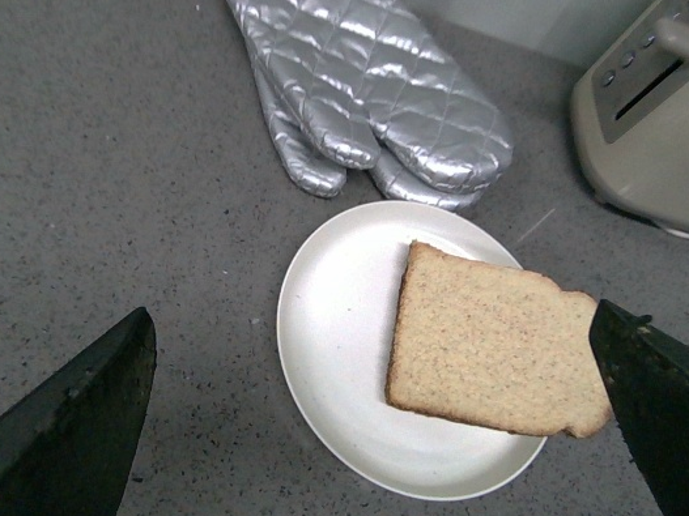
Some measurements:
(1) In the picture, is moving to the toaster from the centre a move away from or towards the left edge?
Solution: away from
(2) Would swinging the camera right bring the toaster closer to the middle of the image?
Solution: yes
